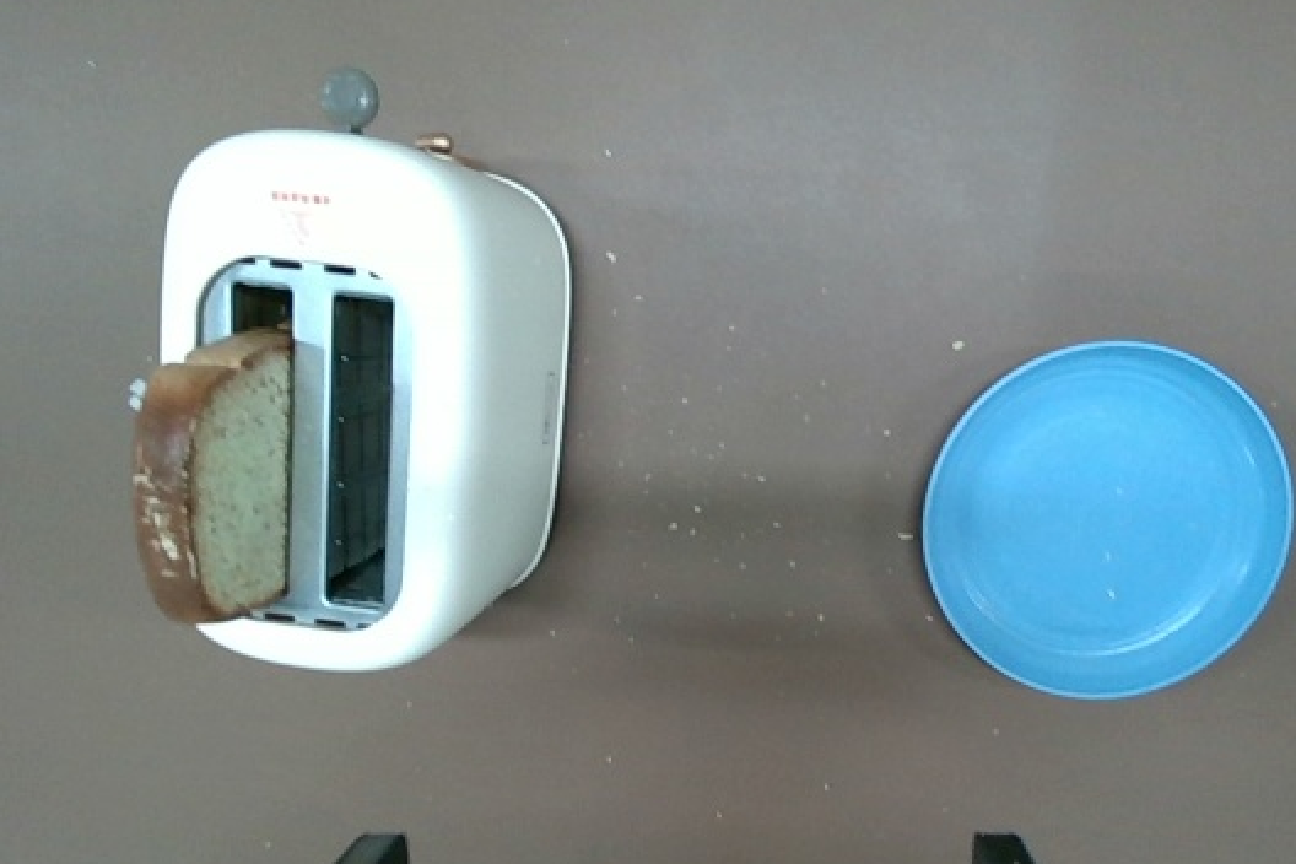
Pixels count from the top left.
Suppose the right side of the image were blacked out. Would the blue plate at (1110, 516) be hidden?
Yes

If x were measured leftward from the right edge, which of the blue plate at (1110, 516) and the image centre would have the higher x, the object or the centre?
The centre

